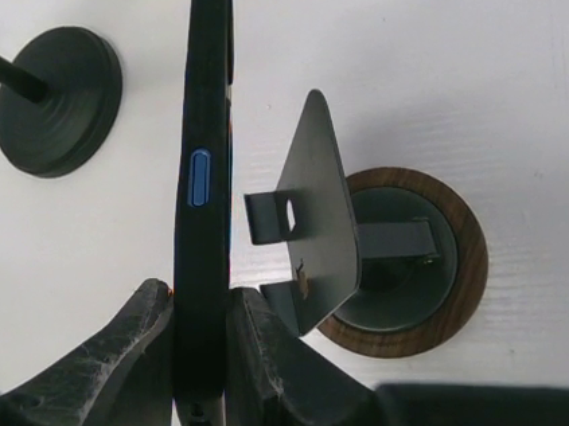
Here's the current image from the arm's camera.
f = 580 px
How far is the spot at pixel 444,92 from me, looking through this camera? 0.304 m.
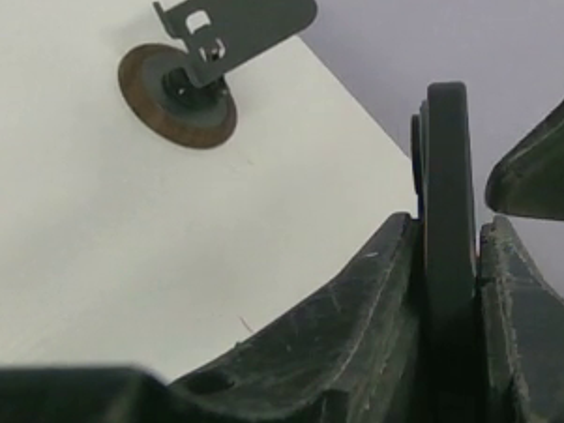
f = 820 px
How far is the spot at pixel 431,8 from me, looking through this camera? 0.759 m.
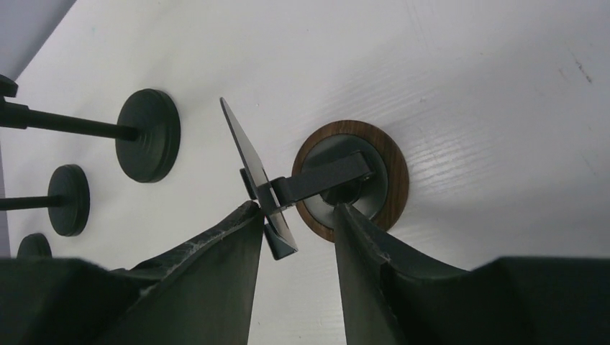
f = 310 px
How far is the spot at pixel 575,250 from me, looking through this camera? 0.167 m.
